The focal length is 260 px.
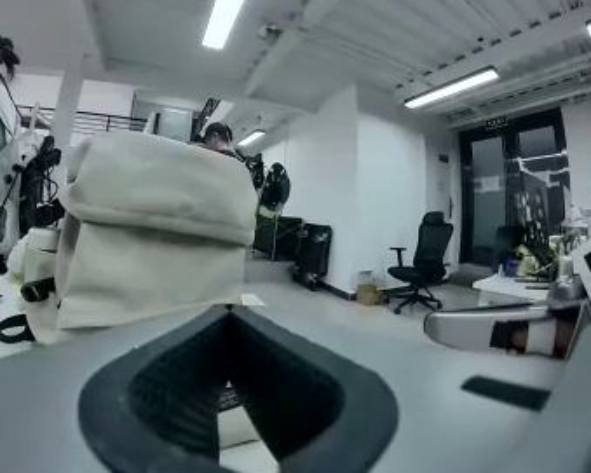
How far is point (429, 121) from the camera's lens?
4.14 meters

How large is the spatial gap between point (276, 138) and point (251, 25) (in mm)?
2834

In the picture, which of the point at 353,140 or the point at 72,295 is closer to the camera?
the point at 72,295

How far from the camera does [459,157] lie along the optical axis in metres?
4.66

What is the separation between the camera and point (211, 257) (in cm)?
35.3

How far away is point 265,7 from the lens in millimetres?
1845

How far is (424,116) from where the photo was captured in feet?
13.31

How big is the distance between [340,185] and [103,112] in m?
4.02

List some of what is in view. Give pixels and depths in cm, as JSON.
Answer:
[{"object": "backpack", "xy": [152, 236], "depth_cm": 30.1}]

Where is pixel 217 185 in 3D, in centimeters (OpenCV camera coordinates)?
(-10.6, -6.8, 34.5)

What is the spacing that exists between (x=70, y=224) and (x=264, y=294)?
10.496ft

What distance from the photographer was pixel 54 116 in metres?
2.12

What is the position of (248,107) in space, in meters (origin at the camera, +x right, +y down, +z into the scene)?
(-0.698, -2.079, 3.862)

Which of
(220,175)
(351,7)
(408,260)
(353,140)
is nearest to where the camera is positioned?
(220,175)

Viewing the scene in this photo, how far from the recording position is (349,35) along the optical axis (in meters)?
2.34

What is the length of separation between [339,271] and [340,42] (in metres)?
2.74

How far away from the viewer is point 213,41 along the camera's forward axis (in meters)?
1.77

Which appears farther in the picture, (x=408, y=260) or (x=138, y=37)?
(x=408, y=260)
